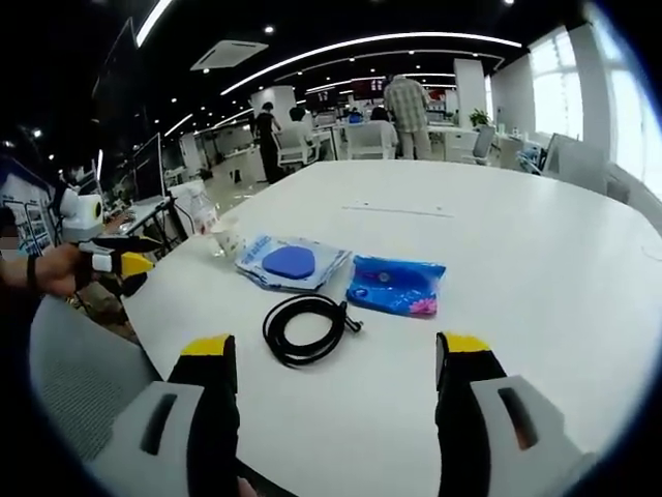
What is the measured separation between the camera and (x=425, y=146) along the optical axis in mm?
2278

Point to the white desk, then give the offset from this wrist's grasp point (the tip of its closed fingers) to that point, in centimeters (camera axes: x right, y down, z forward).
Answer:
[517,238], offset (37.4, -6.9, 21.5)

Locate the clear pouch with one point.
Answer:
[293, 260]

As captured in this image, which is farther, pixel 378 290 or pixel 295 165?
pixel 295 165

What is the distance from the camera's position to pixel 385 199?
58.8 centimetres

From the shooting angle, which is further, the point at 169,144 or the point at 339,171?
the point at 169,144

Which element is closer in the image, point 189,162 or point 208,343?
point 208,343

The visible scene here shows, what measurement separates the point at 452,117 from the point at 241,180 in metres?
5.303

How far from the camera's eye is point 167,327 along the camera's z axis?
28.5 cm

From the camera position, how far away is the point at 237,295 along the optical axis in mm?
343

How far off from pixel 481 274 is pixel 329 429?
0.302m

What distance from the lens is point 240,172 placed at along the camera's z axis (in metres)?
4.612

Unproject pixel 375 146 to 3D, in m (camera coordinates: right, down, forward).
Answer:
(0.487, -1.152, 2.358)

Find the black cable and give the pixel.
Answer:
(304, 326)

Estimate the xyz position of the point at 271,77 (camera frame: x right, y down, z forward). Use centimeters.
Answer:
(-158.9, -424.2, 418.6)

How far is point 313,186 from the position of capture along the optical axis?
30.86 inches

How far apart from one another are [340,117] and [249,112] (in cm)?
330.2

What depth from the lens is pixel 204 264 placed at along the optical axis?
1.459 ft

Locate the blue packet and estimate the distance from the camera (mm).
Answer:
[396,284], 290 mm

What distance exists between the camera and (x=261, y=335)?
10.48 inches

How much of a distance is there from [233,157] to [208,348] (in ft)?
18.763
